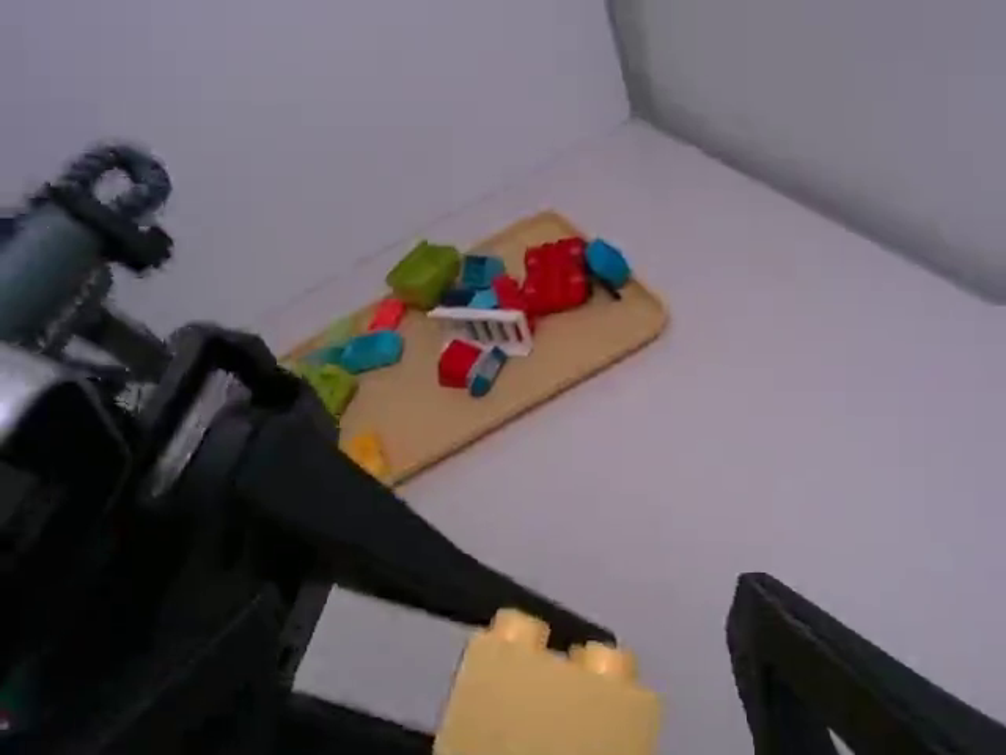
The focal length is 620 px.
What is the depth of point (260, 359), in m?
0.13
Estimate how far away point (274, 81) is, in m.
0.66
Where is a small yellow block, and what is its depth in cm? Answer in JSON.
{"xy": [365, 449], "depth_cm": 51.0}
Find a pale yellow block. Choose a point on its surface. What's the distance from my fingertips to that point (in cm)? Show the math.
Where the fingertips would meet: at (509, 611), depth ≈ 9.5 cm
Pale yellow block: at (525, 699), depth ≈ 9.1 cm
Ahead = object depth - fingertip depth = 9.1 - 9.5 = -0.4 cm
Right of the fingertips ≈ 0.2 cm
Down from the fingertips ≈ 1.2 cm
Straight-line distance = sqrt(ahead^2 + right^2 + down^2) = sqrt((-0.4)^2 + 0.2^2 + 1.2^2) = 1.3 cm
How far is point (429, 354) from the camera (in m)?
0.60
